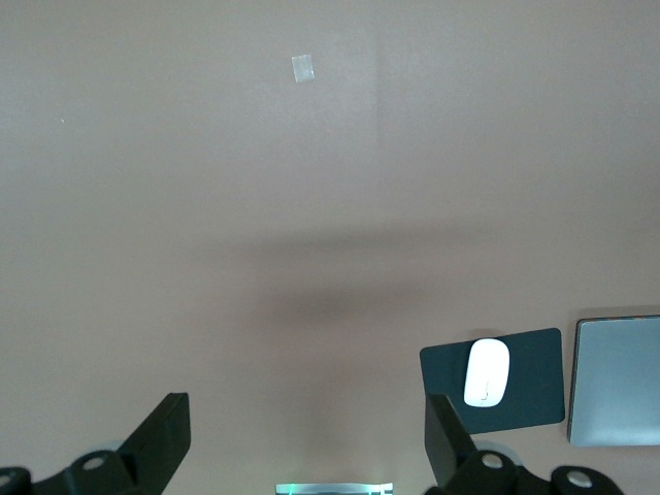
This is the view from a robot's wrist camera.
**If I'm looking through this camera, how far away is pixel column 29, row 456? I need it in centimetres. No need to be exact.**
67 centimetres

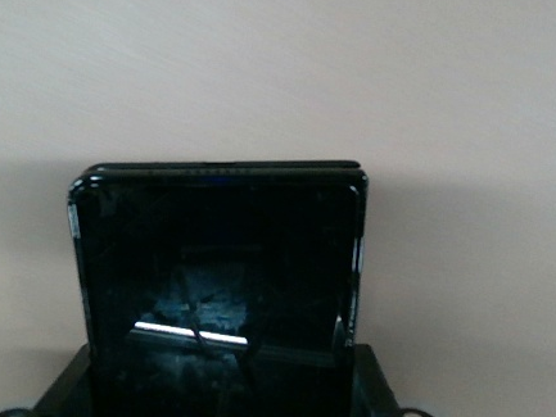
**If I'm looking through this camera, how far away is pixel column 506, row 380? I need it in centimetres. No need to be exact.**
19 centimetres

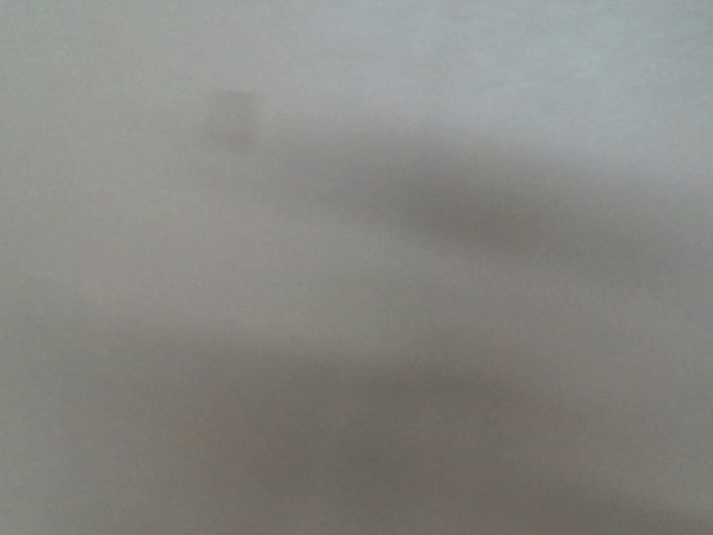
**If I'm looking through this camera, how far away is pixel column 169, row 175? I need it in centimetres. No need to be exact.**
39 centimetres

